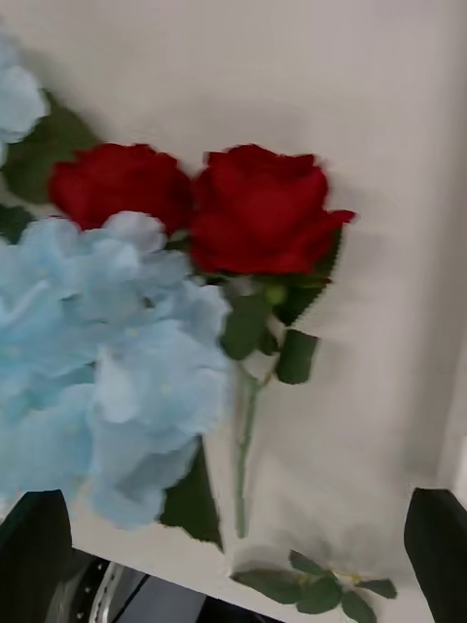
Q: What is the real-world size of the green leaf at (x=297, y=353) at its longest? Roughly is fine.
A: about 4cm
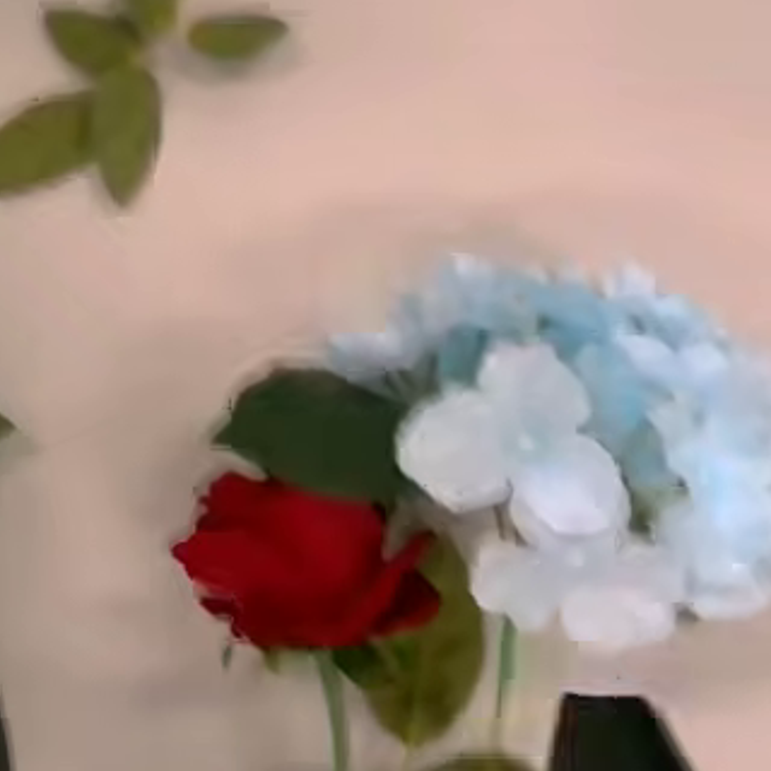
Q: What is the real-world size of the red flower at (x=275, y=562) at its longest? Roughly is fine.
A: about 9cm
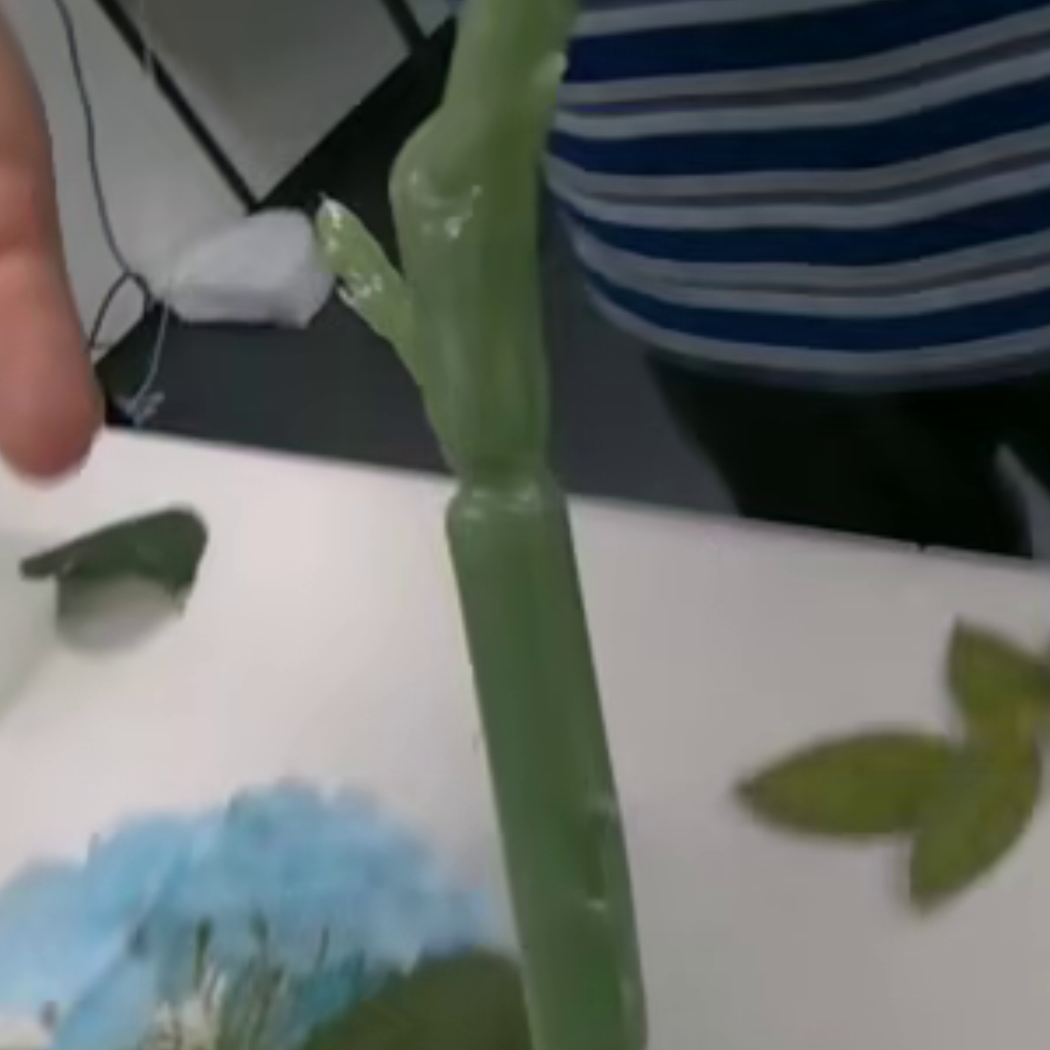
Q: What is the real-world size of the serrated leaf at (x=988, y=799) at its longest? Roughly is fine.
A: about 5cm
